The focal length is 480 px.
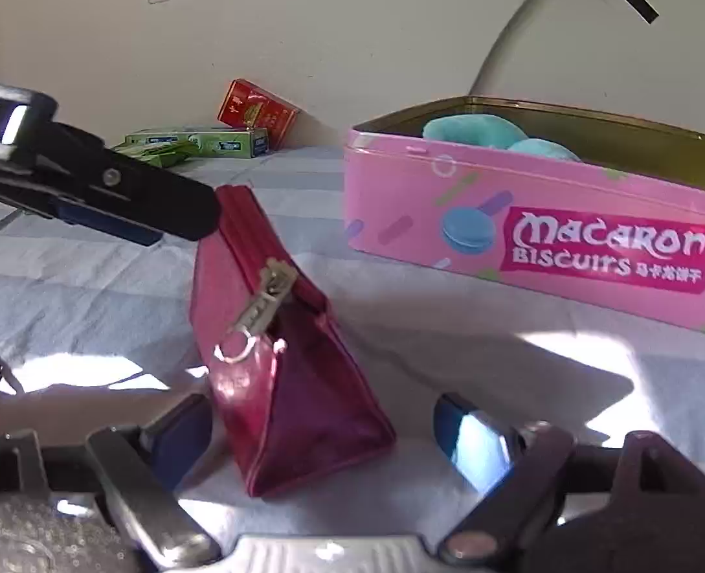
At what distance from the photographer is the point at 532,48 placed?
1.499 ft

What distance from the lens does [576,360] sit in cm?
19.0

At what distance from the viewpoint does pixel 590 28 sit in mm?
430

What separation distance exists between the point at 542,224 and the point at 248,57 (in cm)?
43.9

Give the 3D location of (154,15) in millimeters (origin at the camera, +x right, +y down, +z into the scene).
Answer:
(-247, -345, 503)

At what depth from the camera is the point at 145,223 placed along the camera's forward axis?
122 mm

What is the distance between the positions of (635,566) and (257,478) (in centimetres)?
9.7

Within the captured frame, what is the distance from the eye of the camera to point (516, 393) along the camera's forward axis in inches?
6.93

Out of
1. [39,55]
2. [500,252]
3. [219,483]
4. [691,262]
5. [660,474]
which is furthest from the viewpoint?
[39,55]

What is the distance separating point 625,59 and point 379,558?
1.872ft

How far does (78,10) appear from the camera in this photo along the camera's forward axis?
506mm

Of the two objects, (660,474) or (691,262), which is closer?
(660,474)

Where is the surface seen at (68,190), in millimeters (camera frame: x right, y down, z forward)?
(-67, -23, 99)

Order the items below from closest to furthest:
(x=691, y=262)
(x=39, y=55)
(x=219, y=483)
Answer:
(x=219, y=483)
(x=691, y=262)
(x=39, y=55)

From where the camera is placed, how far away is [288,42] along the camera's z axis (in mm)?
503

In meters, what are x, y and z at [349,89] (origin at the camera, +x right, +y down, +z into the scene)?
(-0.002, -0.226, 0.520)

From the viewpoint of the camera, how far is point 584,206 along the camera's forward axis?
0.21 meters

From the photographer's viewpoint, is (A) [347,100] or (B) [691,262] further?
(A) [347,100]

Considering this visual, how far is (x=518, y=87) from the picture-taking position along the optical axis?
482 millimetres

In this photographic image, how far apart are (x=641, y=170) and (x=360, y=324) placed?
0.40 metres

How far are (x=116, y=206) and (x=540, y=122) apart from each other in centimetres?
46.5

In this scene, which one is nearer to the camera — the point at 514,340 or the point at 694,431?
the point at 694,431

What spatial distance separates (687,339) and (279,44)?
50.2 cm
